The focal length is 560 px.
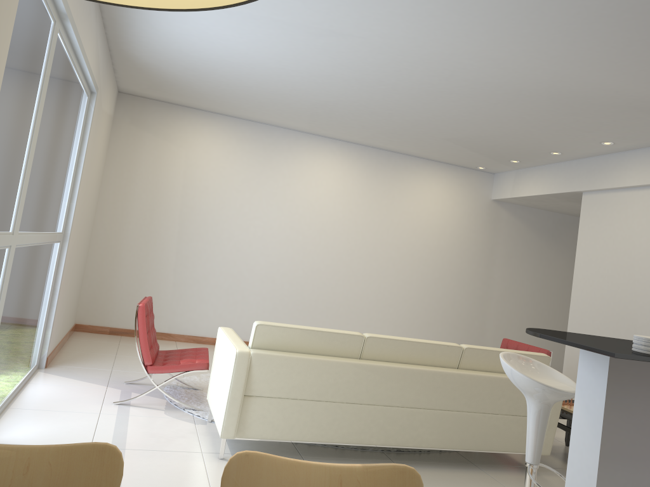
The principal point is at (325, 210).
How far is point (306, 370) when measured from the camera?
373cm

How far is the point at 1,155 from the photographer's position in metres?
2.85

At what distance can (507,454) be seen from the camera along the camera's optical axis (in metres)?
4.73

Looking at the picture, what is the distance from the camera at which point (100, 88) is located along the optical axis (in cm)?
564

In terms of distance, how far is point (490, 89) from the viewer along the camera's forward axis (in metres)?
5.27

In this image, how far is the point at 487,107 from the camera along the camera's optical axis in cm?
581

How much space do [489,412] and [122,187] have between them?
5.43m

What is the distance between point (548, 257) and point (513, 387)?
5.78 meters

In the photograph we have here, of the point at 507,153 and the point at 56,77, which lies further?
the point at 507,153

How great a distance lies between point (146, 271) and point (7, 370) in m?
3.60

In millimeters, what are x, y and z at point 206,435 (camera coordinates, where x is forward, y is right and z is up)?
(4099, -864, -1643)

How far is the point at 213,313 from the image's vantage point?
7768mm

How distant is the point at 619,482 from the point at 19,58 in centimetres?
359

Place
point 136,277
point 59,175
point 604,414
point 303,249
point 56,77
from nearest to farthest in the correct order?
point 604,414, point 56,77, point 59,175, point 136,277, point 303,249

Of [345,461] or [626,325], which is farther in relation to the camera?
[626,325]

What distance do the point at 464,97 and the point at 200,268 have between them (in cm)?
423

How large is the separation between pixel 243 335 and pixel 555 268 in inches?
210

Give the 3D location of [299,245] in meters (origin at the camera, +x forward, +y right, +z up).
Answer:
(8.16, -0.37, -0.51)

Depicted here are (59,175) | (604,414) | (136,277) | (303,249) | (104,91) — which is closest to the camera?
(604,414)

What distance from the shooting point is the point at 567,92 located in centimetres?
503

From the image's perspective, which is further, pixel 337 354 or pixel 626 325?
pixel 626 325

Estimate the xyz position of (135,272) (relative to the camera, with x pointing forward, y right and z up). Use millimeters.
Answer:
(7484, -2523, -827)

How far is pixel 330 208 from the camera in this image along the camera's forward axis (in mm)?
8328
